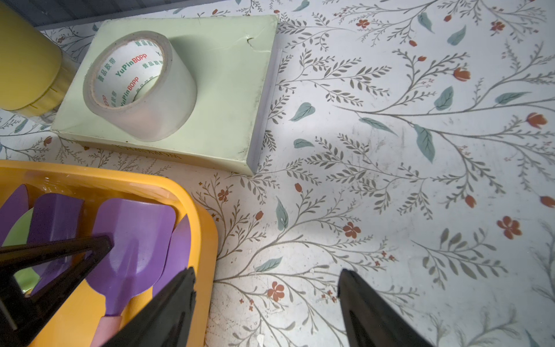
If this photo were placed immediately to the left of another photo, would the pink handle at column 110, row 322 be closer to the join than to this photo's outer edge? No.
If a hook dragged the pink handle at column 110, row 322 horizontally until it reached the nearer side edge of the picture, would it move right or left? Left.
